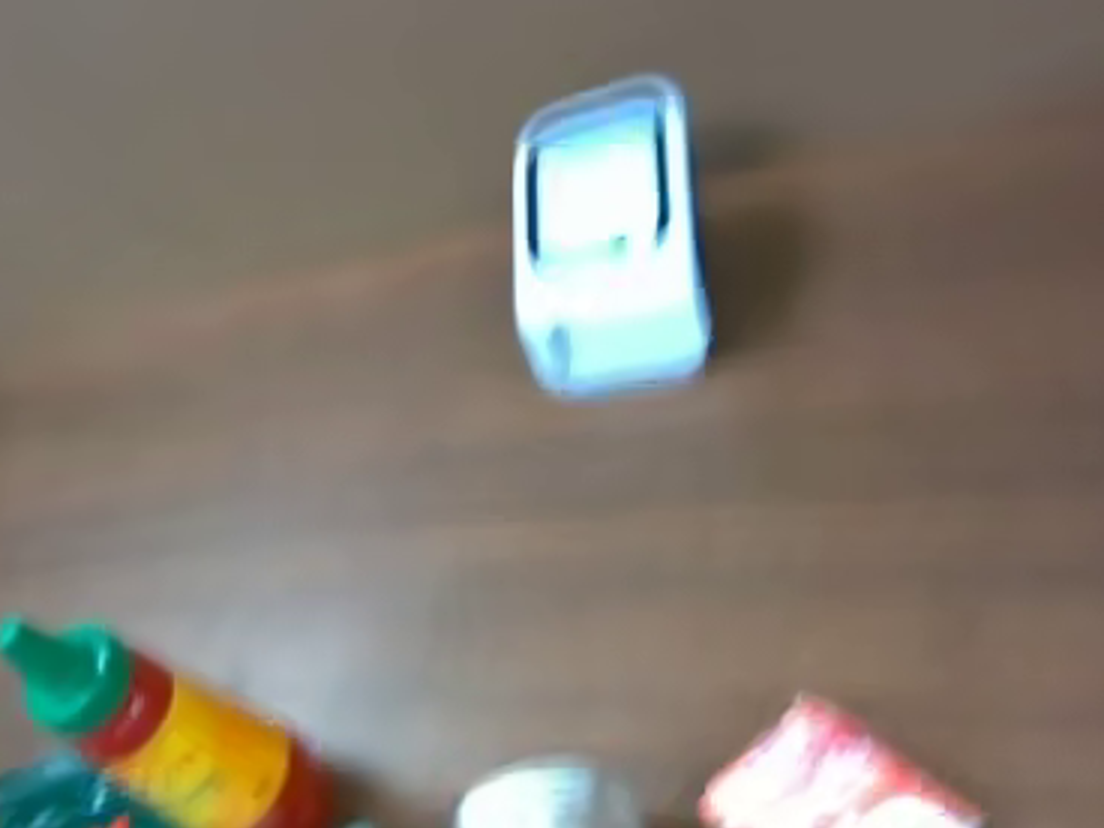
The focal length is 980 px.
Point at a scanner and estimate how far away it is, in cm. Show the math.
Pixel: (607, 235)
Opposite edges: (513, 247), (695, 227)
Size in pixels = sqrt((695 - 513)^2 + (247 - 227)^2) = 183 px
Physical size ≈ 9.1 cm
Depth = focal length * physical size / size in pixels = 980 * 9.1 / 183 = 48.7 cm
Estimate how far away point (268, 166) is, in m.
0.633
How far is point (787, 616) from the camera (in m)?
0.401
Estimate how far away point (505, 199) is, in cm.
61.4
